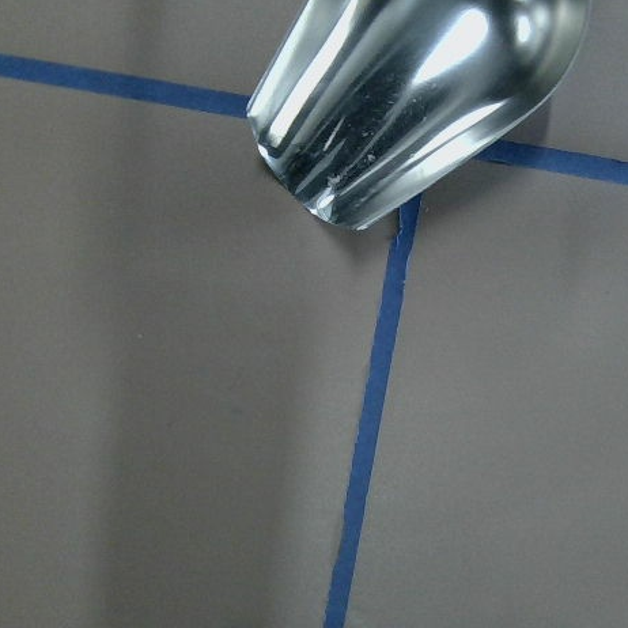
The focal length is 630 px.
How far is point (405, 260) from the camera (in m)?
0.292
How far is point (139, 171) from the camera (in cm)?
28.9
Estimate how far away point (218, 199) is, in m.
0.290
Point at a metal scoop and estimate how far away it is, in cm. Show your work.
Pixel: (411, 93)
Opposite edges: (249, 102), (544, 102)
Size in the image = 544 - 249 = 295 px
True size: about 12.7 cm
Depth = focal length * true size / size in the image = 630 * 12.7 / 295 = 27.1 cm
